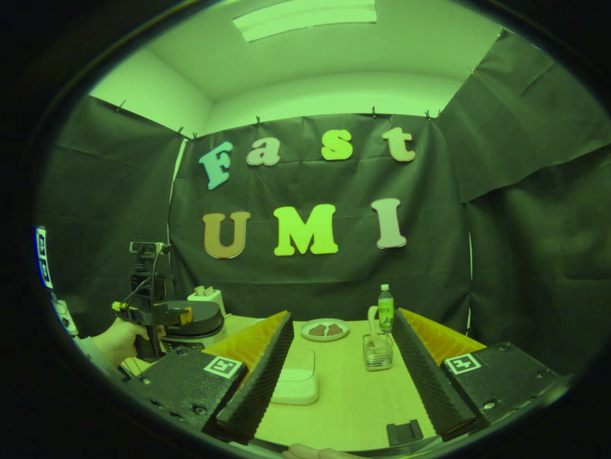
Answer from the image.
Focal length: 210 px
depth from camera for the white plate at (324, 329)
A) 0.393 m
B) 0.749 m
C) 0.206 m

B

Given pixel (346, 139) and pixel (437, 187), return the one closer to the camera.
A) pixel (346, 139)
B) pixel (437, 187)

B

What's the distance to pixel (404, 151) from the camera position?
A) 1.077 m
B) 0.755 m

A

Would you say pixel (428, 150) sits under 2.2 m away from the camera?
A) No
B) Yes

B

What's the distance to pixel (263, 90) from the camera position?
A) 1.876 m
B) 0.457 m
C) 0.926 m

A

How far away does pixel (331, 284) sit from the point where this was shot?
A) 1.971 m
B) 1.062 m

B

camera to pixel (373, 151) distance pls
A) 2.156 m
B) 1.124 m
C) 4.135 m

B

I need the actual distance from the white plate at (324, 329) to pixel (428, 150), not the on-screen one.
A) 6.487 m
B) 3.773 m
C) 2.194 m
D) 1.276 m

D

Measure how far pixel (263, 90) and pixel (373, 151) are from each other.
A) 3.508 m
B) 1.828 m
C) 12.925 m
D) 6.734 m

B

